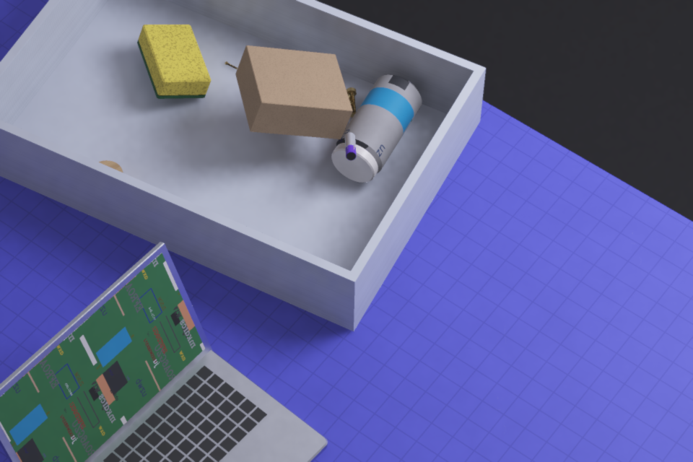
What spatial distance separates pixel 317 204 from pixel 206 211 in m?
0.210

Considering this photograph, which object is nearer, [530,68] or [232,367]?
[232,367]

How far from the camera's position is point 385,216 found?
104.13 inches

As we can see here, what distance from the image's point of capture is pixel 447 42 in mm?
3992

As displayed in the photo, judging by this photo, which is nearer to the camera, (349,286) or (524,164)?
(349,286)

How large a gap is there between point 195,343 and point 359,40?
523 mm

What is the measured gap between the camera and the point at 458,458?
257.7cm

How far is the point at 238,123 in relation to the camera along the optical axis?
9.440 ft

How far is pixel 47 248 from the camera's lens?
2.754 metres

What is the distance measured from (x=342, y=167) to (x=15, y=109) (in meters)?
0.475

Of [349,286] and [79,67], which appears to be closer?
[349,286]

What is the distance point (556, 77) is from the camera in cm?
394.5

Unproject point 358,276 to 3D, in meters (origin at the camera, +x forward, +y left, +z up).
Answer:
(2.591, -0.015, -0.058)

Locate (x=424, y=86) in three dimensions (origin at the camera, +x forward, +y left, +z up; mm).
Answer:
(2869, -110, 205)

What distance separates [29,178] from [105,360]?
38.4 centimetres

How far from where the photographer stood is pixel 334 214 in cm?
278.9

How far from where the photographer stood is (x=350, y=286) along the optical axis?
260.0cm

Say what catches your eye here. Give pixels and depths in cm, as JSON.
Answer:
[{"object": "jar", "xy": [377, 127], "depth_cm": 278.7}, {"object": "battery", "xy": [350, 146], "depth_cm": 273.8}]
